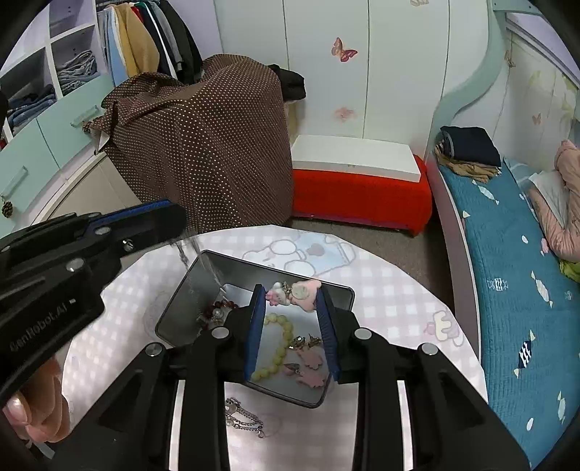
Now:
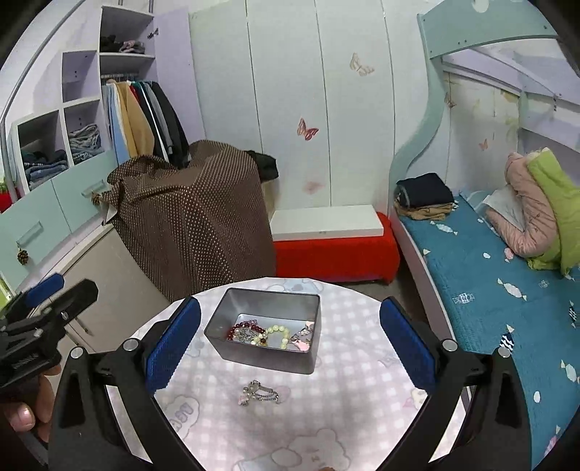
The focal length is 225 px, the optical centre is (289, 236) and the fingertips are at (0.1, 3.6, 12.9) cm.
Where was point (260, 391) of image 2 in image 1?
[238, 415]
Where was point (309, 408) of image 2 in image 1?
[304, 450]
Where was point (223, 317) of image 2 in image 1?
[198, 289]
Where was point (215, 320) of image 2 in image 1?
[184, 294]
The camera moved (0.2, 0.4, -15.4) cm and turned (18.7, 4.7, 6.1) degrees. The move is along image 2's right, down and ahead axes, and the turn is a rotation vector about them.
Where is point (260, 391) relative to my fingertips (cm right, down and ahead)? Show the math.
In image 1: (238, 415)
Lens distortion: too large to triangulate
Depth by eye: about 24.3 cm
Right of the camera: about -3.9 cm
Down from the camera: about 20.6 cm
From the fingertips = (right, down, depth) - fingertips = (-3.9, 20.6, 24.3) - (0.1, 3.6, 12.9) = (-4.0, 17.0, 11.4) cm
If I closed now, would that point be between the fingertips? no
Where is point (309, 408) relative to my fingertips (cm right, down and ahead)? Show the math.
In image 1: (304, 450)
Lens distortion: too large to triangulate
Depth by eye: about 21.6 cm
Right of the camera: about 2.5 cm
Down from the camera: about 21.3 cm
From the fingertips = (right, down, depth) - fingertips = (2.5, 21.3, 21.6) - (0.1, 3.6, 12.9) = (2.4, 17.7, 8.7) cm
If I closed now, would that point be between the fingertips? no
